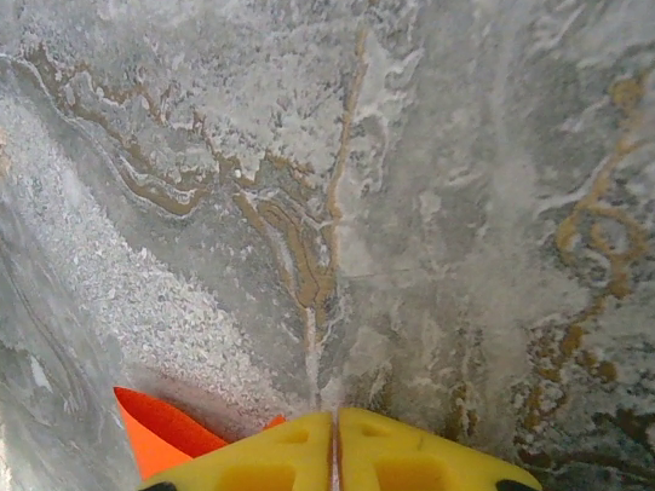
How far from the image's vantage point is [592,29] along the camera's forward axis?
0.166 feet

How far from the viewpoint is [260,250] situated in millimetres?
96

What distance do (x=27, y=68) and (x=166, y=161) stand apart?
7.2 cm

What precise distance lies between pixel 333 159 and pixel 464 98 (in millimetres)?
24

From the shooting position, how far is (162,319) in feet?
0.427

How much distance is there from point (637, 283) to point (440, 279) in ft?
0.084

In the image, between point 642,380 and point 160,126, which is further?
point 160,126

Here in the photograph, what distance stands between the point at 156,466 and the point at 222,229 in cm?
7.3

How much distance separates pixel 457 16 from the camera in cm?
5.9

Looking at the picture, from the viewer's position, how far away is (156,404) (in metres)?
0.137

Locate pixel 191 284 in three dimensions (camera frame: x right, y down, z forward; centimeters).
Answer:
(-3.3, 1.0, 11.6)

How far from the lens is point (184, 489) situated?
0.207 feet

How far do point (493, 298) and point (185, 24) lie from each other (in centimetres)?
7.6

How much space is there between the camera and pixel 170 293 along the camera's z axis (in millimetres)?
124

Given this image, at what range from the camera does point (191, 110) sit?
0.322ft

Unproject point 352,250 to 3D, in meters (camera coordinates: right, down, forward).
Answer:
(0.004, 0.001, 0.081)

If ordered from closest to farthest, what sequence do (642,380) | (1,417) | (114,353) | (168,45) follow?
1. (642,380)
2. (168,45)
3. (114,353)
4. (1,417)

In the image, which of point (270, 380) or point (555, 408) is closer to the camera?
point (555, 408)

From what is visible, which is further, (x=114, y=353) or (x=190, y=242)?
(x=114, y=353)

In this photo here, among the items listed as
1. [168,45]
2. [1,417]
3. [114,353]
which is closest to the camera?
[168,45]

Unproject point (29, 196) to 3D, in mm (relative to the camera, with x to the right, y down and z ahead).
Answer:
(-107, -18, 170)

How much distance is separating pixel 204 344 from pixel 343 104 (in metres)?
0.074

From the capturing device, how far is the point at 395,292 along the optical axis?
0.077 metres
